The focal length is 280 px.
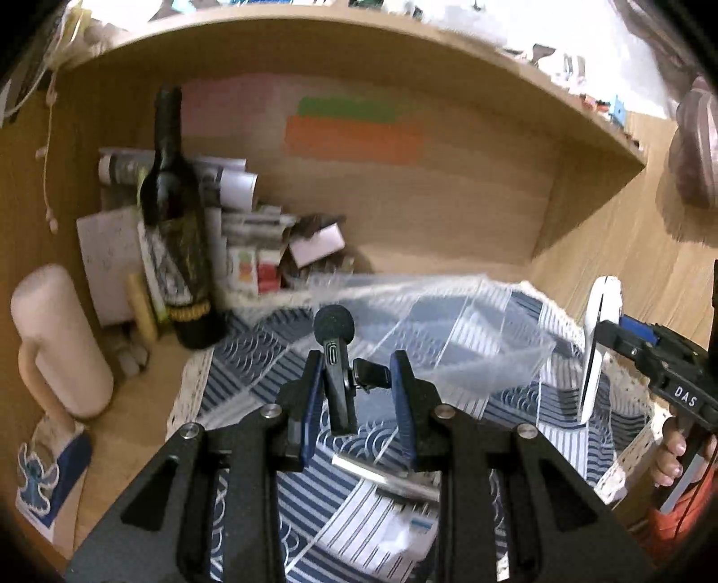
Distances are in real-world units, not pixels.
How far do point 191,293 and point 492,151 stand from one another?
1.646ft

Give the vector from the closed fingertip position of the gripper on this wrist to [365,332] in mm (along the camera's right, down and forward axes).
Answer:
(9, 19, 226)

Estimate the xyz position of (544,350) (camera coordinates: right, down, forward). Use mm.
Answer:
(205, 67, 249)

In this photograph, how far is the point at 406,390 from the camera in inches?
3.40

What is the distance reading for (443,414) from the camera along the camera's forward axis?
0.236ft

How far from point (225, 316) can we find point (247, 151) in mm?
242

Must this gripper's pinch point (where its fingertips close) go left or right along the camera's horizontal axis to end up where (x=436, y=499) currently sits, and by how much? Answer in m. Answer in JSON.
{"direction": "right", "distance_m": 0.060}

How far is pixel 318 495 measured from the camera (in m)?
0.171

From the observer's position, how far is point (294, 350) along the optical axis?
11.83 inches

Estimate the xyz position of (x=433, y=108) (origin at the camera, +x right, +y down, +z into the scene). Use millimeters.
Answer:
(117, -285, 352)

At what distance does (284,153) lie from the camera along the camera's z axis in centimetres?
36.2

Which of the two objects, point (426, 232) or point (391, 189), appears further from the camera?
point (426, 232)

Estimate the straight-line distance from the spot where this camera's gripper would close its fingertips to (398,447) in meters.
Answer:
0.144

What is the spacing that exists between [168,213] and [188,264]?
57 millimetres

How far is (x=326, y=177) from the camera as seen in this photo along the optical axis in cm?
39.3

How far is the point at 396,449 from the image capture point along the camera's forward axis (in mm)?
217

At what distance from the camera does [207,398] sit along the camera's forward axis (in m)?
0.229

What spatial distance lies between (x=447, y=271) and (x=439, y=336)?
19.3 centimetres

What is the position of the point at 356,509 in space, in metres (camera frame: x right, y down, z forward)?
(-0.001, 0.169, 0.164)

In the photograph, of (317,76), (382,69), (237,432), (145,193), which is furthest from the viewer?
(317,76)

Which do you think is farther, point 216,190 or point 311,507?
point 216,190

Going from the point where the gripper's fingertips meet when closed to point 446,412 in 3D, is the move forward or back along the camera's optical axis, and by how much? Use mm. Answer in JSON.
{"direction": "back", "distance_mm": 58}

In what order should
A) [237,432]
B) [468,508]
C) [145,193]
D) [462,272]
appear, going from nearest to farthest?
[468,508]
[237,432]
[145,193]
[462,272]

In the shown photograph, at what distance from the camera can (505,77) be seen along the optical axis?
17.5 cm

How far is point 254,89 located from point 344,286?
0.315m

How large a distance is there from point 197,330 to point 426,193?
15.54 inches
